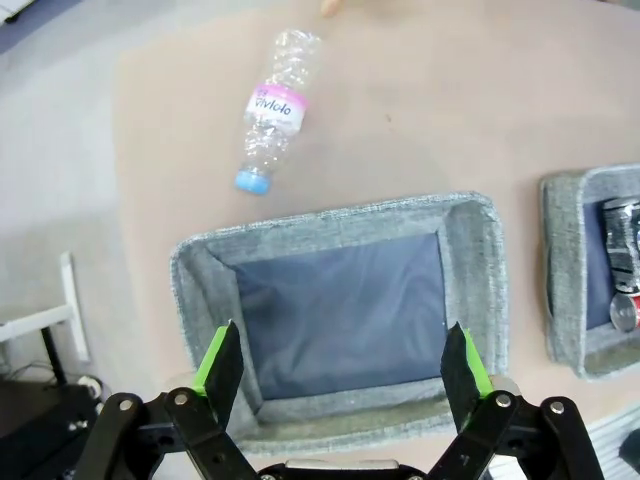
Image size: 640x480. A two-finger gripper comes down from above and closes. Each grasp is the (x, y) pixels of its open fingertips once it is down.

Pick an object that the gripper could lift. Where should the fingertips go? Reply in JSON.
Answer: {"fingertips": [[246, 105], [315, 119]]}

